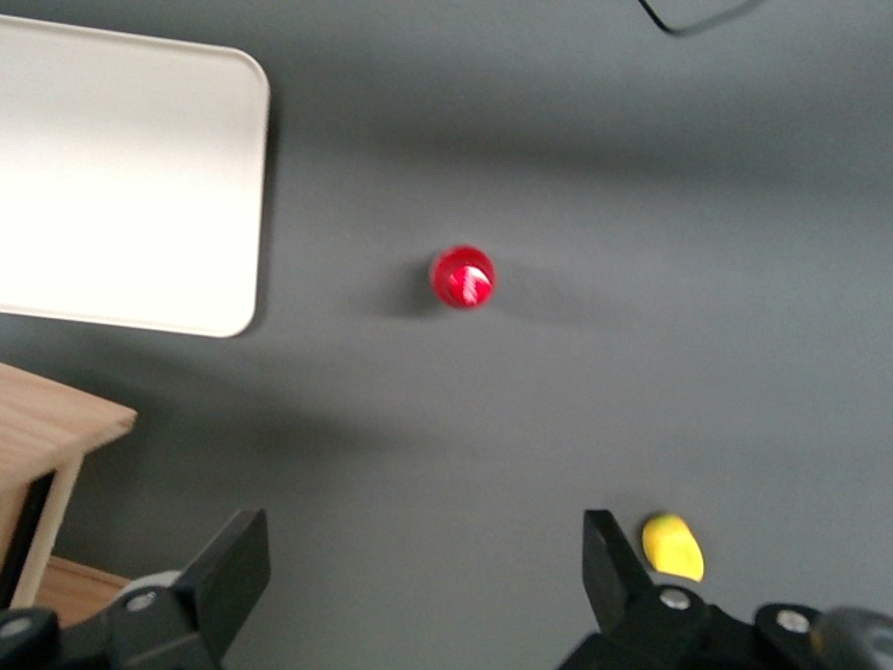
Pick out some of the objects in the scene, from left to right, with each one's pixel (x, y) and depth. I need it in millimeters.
white tray: [131, 168], 517 mm
yellow object: [670, 546], 568 mm

